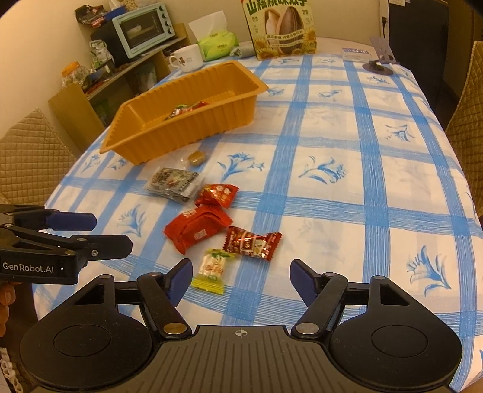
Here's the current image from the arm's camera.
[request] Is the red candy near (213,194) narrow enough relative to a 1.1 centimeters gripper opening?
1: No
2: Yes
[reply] 1
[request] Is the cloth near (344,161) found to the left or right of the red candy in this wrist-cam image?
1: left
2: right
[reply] 2
